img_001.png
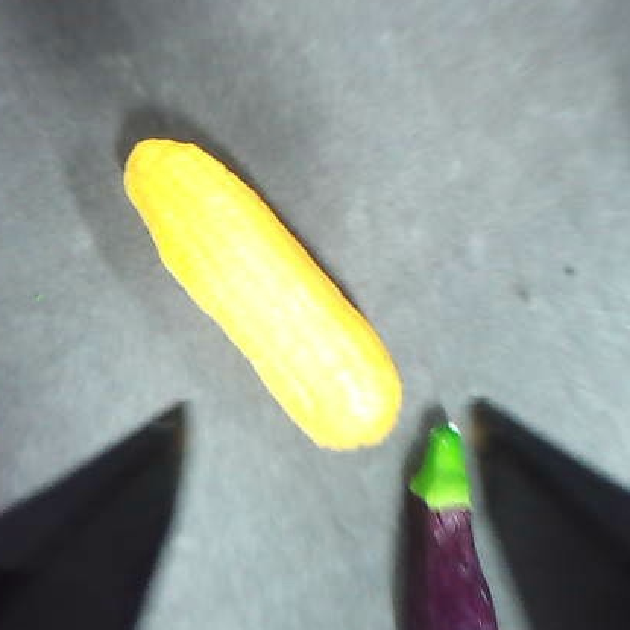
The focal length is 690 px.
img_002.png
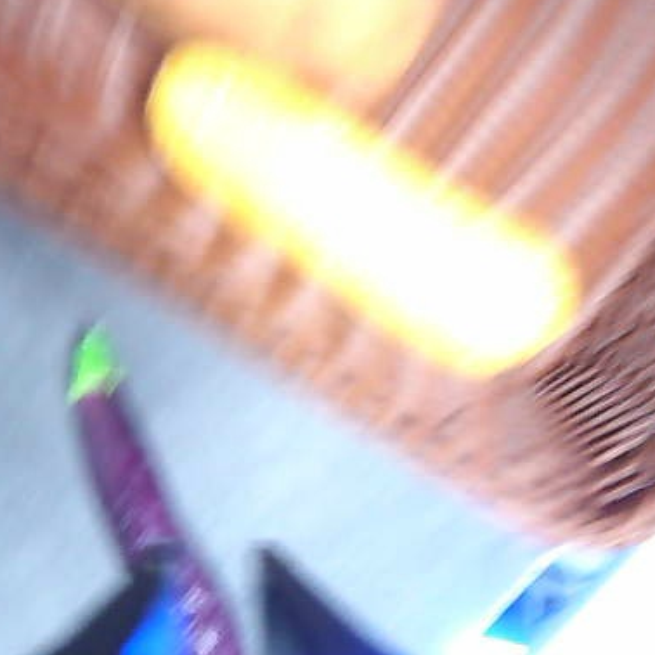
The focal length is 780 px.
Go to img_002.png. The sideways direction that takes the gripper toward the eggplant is left.
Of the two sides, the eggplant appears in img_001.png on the right.
